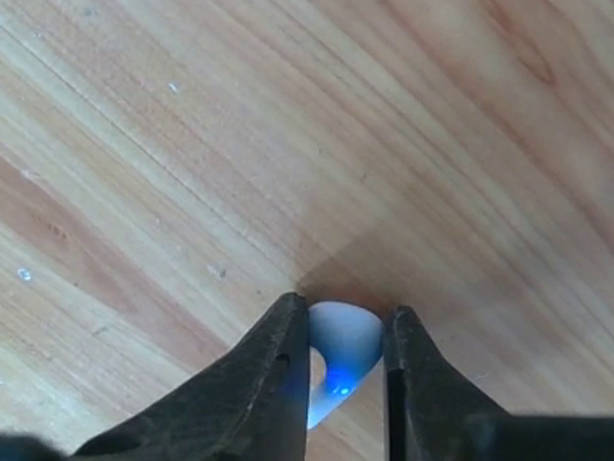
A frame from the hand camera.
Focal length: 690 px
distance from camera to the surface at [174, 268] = 6.1 inches
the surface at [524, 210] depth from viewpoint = 5.2 inches
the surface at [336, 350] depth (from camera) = 5.9 inches
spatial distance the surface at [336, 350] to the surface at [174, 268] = 1.5 inches
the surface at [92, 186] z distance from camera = 5.8 inches
